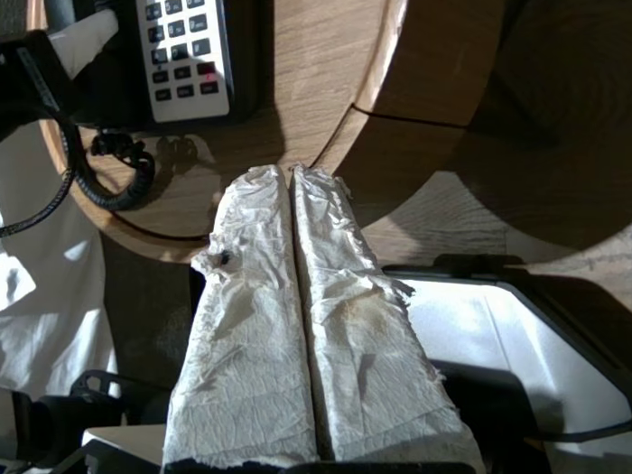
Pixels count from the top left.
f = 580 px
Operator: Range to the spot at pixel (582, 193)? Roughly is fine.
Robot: Around 839 mm
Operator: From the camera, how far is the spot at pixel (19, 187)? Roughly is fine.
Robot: Around 811 mm
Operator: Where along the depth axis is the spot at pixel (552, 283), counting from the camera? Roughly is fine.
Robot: Around 876 mm
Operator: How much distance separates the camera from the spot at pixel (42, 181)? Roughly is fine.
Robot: Around 843 mm
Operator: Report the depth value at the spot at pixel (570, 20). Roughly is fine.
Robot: Around 819 mm
